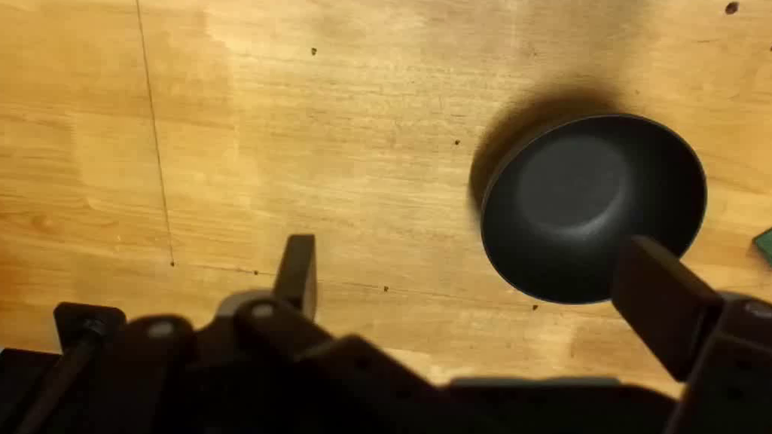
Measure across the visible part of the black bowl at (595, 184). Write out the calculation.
Actual span ≈ 17.2 cm
Edges: (484, 243), (703, 173)
Span in the image = √((703 - 484)² + (243 - 173)²) = 230 px
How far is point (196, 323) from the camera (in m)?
0.586
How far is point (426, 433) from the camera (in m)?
0.072
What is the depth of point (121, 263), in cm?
56.2
